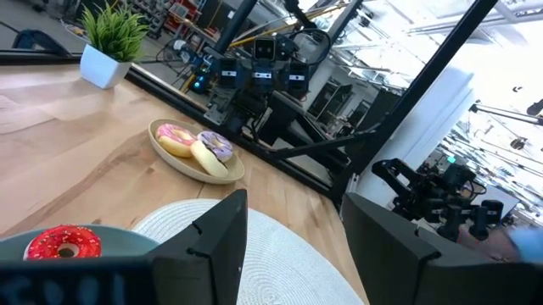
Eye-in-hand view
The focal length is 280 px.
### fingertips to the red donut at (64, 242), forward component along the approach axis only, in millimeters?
76 mm

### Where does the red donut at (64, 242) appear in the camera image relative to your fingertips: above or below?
below

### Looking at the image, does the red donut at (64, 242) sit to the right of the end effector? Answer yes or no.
no

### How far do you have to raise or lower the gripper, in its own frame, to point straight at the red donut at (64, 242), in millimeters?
down 80 mm

